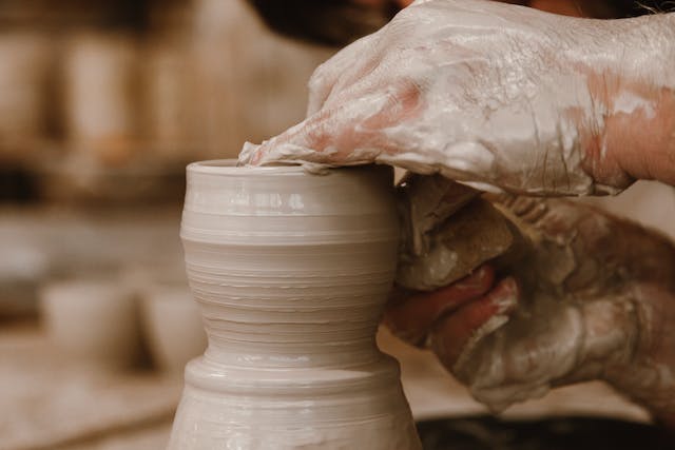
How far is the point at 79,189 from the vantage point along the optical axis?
3916 millimetres

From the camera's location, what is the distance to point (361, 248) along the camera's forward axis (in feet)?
3.56

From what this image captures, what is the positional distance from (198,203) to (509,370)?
55 centimetres

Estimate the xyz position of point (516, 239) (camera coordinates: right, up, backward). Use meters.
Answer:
(0.24, -0.02, -1.36)

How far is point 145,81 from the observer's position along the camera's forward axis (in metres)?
4.19

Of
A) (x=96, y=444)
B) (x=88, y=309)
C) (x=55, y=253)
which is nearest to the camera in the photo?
(x=96, y=444)

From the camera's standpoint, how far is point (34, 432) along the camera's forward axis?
205 cm

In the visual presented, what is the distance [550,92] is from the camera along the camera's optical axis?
1029 mm

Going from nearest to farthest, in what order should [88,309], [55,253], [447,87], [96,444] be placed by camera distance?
[447,87] → [96,444] → [88,309] → [55,253]

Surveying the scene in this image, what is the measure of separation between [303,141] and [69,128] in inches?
134

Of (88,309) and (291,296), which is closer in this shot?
(291,296)

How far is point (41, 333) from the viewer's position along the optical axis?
3.40m

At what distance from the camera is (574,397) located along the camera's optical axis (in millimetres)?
2334

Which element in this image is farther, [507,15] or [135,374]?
[135,374]

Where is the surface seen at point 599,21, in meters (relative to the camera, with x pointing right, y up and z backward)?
(0.28, 0.22, -1.10)

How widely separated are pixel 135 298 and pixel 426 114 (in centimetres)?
182

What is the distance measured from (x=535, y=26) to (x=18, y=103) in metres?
3.34

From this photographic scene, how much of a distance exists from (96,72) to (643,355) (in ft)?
9.74

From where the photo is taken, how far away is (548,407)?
86.7 inches

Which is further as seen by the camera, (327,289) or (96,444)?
(96,444)

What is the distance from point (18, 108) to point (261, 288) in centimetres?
325

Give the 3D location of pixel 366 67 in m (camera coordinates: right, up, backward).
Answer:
(0.03, 0.18, -1.13)

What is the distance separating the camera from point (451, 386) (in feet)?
8.00
